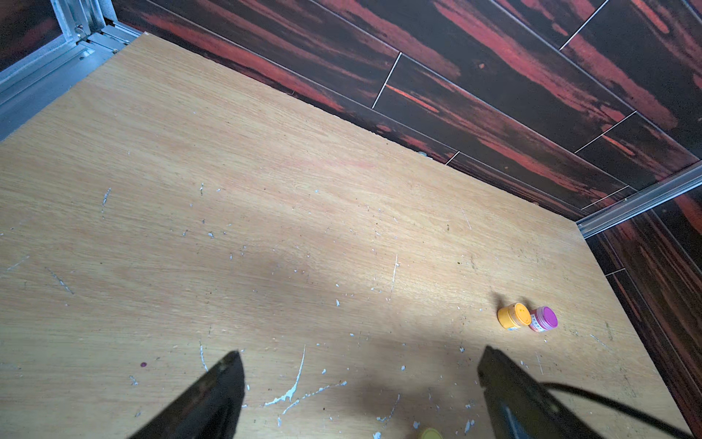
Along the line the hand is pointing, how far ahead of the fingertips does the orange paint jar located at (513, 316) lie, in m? 0.213 m
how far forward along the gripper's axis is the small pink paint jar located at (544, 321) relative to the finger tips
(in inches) 9.0 in
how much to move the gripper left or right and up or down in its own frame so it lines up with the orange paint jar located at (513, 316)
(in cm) 23.5 cm to the right, 20.3 cm down
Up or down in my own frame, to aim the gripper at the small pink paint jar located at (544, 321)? down
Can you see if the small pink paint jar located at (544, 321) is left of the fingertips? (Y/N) N
